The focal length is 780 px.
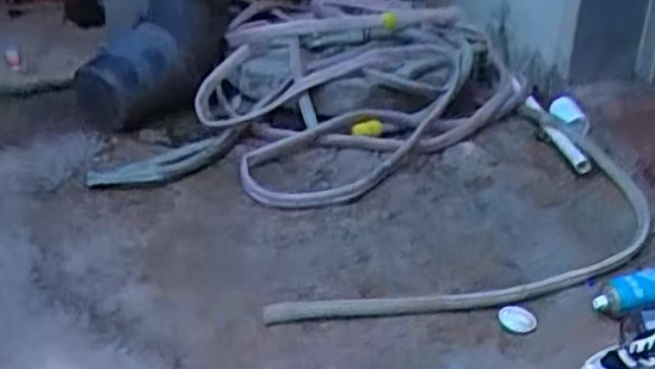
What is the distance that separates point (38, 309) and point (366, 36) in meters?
0.934

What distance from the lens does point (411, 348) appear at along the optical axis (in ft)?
3.979

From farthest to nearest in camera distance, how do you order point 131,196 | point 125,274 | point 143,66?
point 143,66
point 131,196
point 125,274

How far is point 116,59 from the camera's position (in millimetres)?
1677

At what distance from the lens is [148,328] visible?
1275 mm

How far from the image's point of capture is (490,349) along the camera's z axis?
1223mm

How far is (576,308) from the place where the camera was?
1.273m

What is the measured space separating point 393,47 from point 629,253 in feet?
2.260

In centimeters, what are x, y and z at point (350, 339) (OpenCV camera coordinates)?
(3.7, 25.2, 126.6)

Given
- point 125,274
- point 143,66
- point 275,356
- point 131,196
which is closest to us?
point 275,356

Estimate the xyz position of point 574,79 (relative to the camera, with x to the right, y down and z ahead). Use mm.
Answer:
(588, -250, 1842)

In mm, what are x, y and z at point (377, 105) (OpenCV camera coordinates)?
(111, -174, 1735)

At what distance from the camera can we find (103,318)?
1.303m

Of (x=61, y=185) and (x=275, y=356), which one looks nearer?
(x=275, y=356)

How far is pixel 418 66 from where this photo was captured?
1.739m

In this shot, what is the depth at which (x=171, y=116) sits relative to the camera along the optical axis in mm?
1804

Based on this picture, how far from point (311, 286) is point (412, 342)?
242mm

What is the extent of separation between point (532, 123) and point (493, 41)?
1.729ft

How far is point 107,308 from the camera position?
52.38 inches

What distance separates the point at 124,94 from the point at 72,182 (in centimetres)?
23.2

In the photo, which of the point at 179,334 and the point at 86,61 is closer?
the point at 179,334

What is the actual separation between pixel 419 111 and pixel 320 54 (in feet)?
0.854

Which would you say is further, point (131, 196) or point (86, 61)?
point (86, 61)
